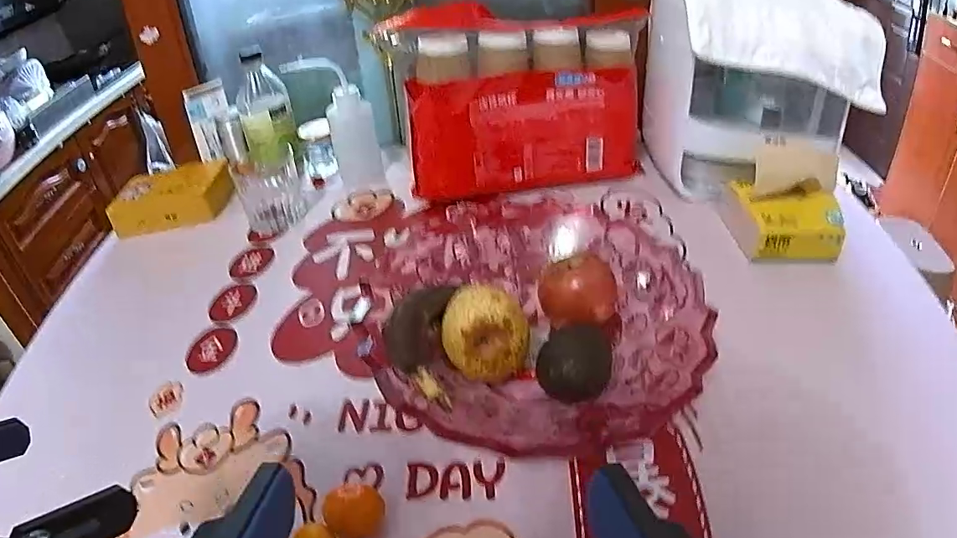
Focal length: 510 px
The segment joining the red apple located at 576,289 and the yellow tissue box located at 189,194 has a length of 0.518 m.
The segment joining the yellowish fruit located at 483,330 and the avocado located at 576,353 has a length of 0.069 m.
Measured across, the avocado located at 576,353 comes to 0.055 m.
Width-wise, the yellowish fruit located at 483,330 comes in at 0.065 m.
